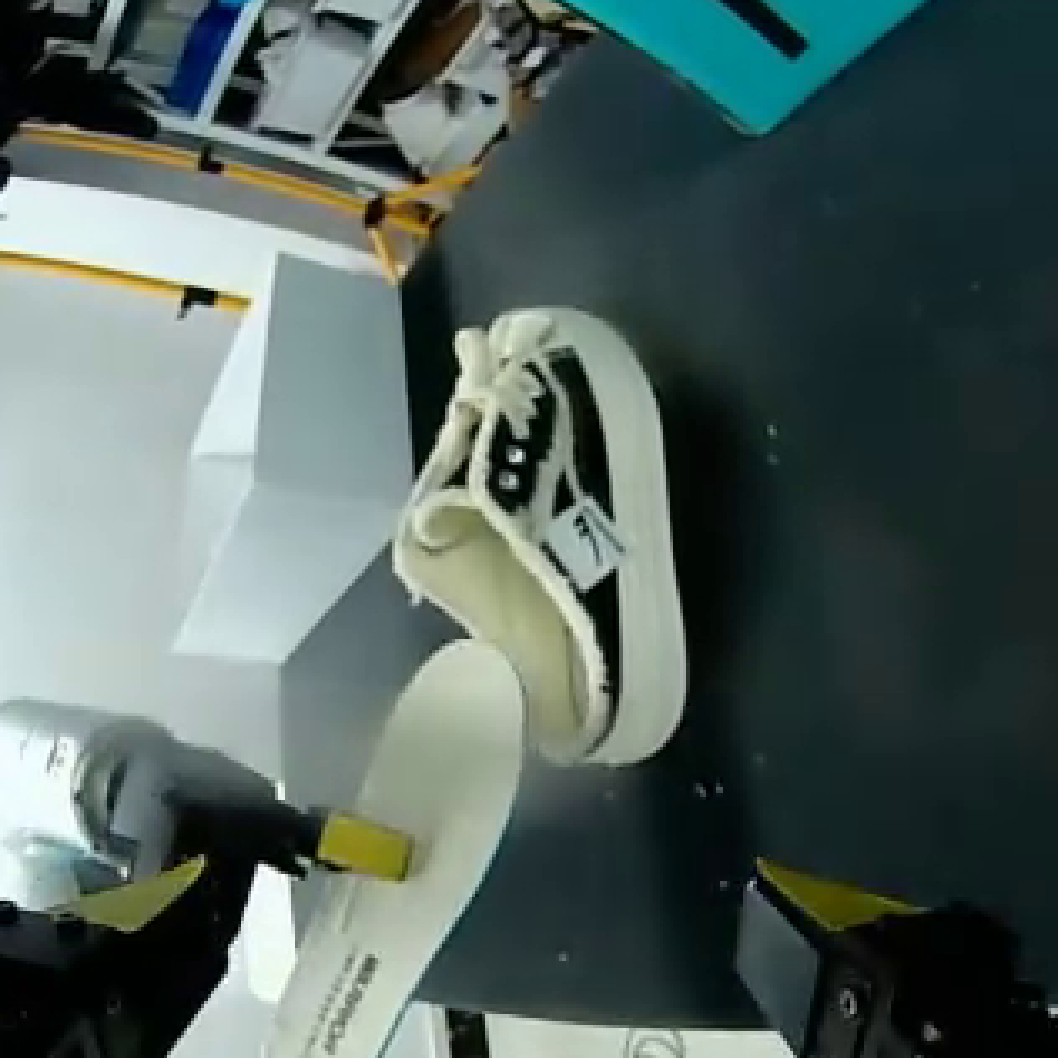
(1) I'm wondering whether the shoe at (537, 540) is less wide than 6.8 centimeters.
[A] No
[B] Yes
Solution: [A] No
